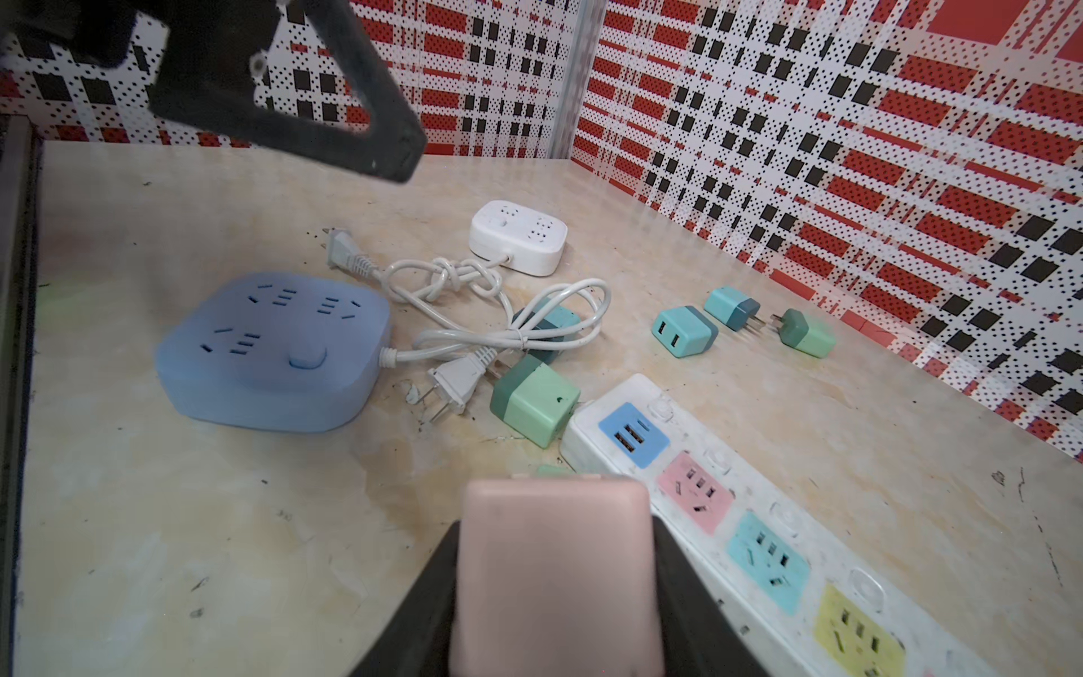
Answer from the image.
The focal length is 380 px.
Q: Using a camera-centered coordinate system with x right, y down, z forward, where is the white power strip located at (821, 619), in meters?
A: [0.122, 0.122, 0.170]
